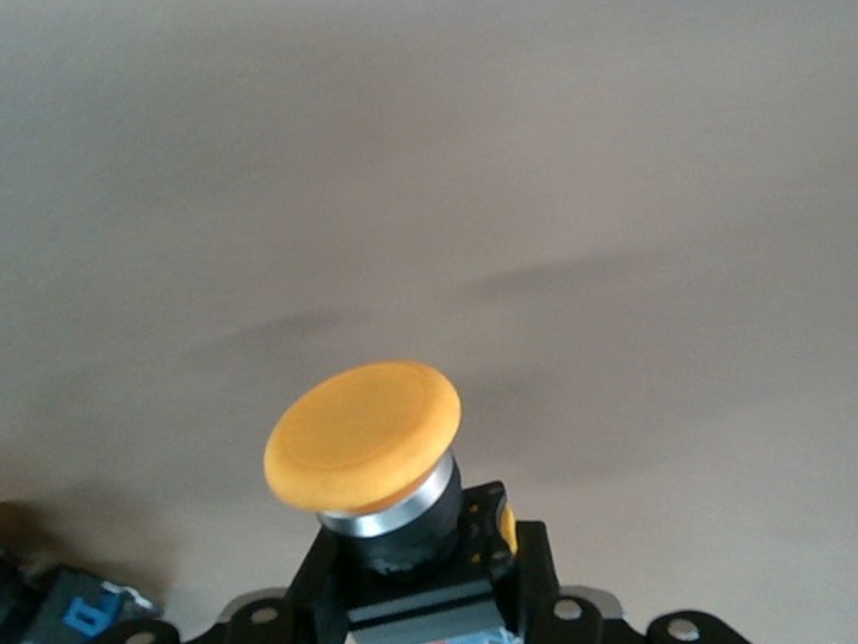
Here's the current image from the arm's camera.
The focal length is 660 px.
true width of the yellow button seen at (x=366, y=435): 39 mm
